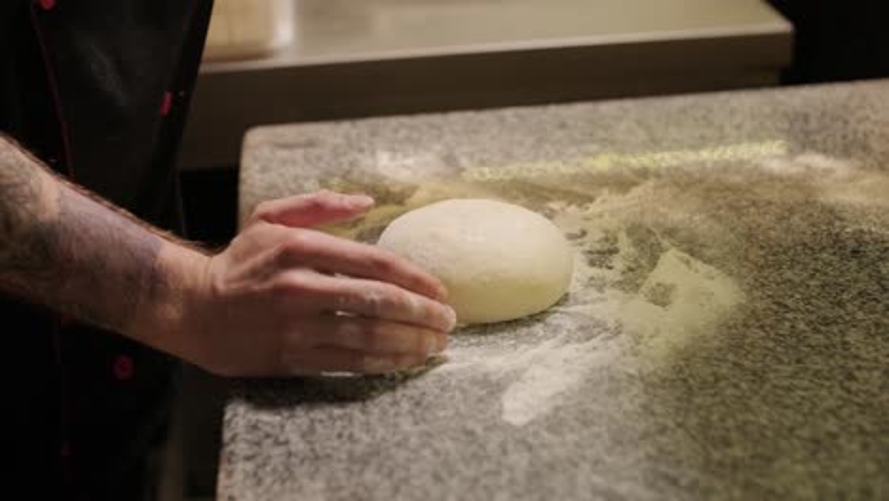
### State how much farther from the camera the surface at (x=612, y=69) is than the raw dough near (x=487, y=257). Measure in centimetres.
33.3 centimeters.

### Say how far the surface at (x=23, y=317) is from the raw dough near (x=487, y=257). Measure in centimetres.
33.6 centimeters.

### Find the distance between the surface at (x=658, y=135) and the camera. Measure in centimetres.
126.0 centimeters.

